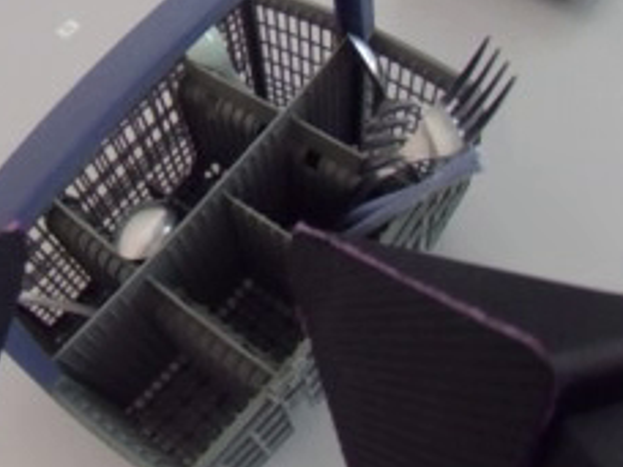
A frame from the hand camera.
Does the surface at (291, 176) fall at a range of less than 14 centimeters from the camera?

no

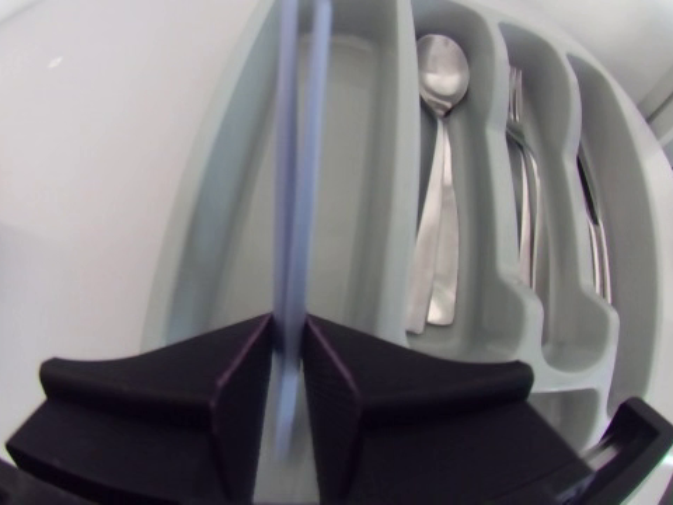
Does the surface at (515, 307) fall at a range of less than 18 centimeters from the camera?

yes

